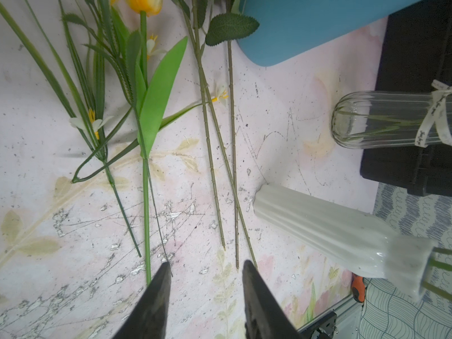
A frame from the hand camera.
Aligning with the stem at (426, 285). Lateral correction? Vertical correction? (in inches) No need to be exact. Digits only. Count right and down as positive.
[7, 2]
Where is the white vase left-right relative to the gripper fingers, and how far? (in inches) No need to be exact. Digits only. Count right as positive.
6
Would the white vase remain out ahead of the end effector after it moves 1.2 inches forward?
yes
